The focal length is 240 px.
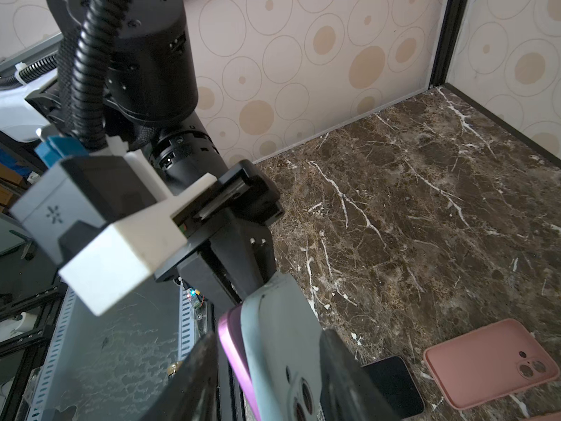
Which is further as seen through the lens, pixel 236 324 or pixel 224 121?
pixel 224 121

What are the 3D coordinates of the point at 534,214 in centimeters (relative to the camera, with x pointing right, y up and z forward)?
(46.6, -0.7, 45.9)

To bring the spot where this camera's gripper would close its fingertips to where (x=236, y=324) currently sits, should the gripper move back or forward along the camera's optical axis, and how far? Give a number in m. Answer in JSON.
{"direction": "forward", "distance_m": 0.025}

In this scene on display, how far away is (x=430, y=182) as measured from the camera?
0.546 m

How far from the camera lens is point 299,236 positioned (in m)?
0.555

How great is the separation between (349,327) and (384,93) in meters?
0.655

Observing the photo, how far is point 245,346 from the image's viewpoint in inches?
4.40

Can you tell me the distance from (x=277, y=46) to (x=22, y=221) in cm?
63.4

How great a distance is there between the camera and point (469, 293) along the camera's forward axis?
41.8 cm

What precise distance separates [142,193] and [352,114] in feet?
2.595

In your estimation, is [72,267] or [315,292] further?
[315,292]

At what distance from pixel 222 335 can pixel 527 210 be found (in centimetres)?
60.2

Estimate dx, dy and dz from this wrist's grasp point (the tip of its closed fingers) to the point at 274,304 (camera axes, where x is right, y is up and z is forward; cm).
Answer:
(0.2, 0.1, 3.7)

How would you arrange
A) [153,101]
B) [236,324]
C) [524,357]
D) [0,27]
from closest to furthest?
[236,324] → [153,101] → [524,357] → [0,27]

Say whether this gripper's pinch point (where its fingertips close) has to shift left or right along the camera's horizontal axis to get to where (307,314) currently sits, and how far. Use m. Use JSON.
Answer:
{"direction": "right", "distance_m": 0.024}

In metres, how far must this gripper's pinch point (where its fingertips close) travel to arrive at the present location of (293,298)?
0.062

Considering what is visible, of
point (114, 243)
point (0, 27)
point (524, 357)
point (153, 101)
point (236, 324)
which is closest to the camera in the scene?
point (114, 243)

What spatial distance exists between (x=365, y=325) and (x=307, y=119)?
1.834 feet

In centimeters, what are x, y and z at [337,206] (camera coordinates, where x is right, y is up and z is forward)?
(13.4, 0.9, 57.3)

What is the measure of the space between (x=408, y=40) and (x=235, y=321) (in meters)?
0.805

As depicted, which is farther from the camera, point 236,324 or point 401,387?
point 401,387

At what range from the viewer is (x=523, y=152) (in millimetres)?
527

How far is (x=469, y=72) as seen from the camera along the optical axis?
2.139 feet

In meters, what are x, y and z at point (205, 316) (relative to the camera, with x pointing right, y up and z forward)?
(-0.164, -0.215, 0.505)

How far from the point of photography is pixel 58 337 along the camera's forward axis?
1.876 ft

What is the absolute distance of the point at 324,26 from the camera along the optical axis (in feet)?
1.877

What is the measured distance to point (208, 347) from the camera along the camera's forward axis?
8.4 cm
